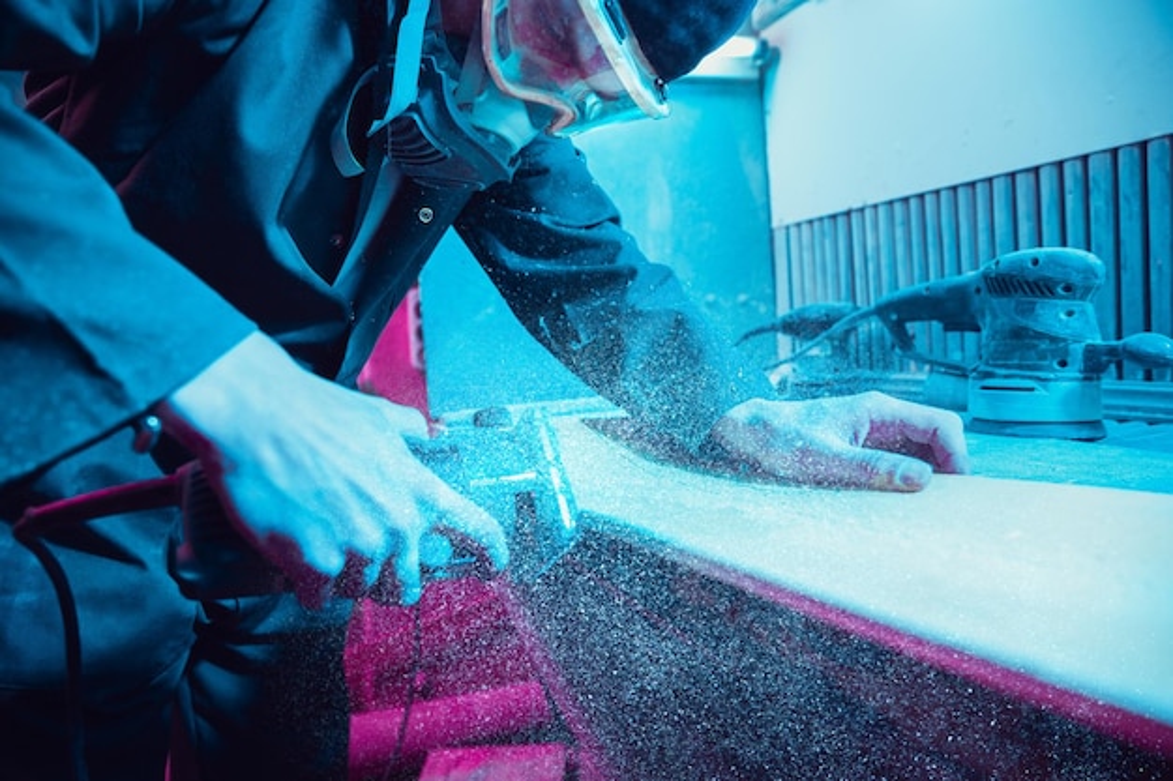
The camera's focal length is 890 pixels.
est. length of the power tool @ column 454, row 454: 34.0 centimeters
